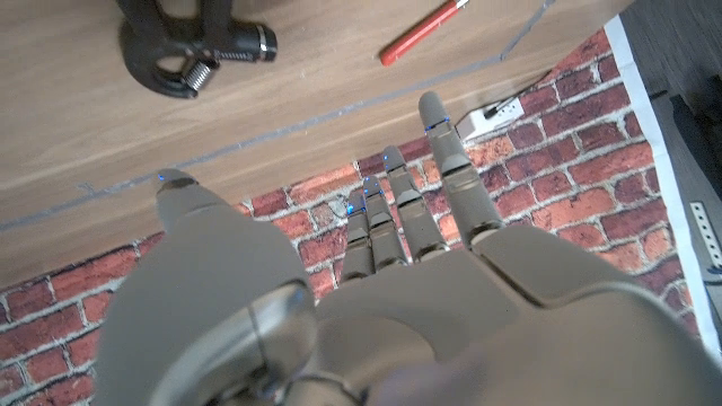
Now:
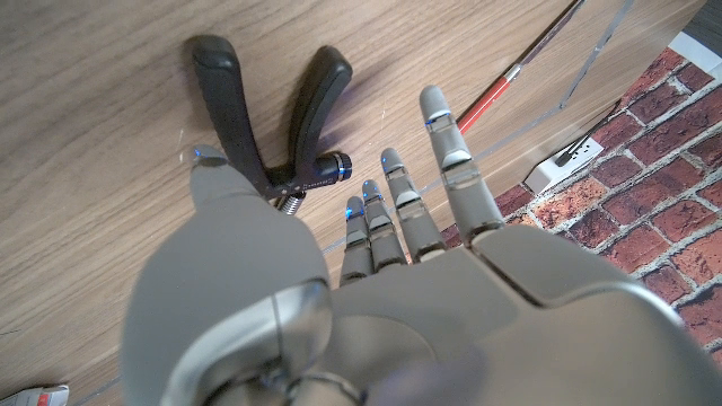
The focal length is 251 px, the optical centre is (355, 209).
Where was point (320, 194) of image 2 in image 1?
[240, 73]
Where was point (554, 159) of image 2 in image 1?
[484, 111]
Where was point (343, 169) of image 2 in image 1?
[266, 47]
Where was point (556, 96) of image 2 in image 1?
[499, 44]
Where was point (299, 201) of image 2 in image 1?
[211, 72]
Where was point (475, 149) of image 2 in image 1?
[415, 76]
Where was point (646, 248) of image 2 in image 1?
[520, 202]
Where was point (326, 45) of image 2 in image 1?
out of view
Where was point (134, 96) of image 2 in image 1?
out of view
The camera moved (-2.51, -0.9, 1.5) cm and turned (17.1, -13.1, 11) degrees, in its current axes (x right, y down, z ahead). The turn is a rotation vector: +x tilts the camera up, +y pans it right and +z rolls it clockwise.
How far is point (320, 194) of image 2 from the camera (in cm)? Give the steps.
Match in image 1: (240, 73)
Lens distortion: small, but non-square pixels can throw off triangulation
Depth by eye ≈ 26.8 cm
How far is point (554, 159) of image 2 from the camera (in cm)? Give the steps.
Match in image 1: (484, 111)
Lens distortion: small, but non-square pixels can throw off triangulation
Depth by eye ≈ 58.0 cm
